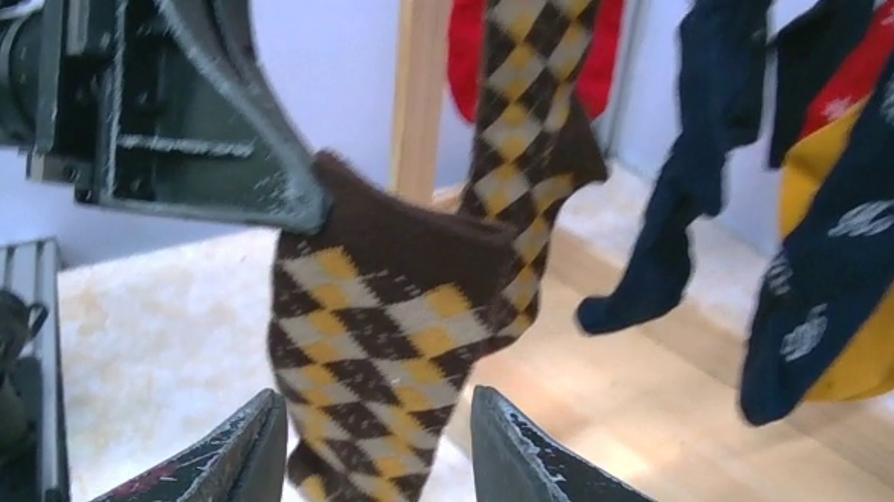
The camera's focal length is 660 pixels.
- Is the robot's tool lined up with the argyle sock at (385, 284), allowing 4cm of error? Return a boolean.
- True
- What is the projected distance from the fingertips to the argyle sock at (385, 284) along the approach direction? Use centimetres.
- Estimated 6.1cm.
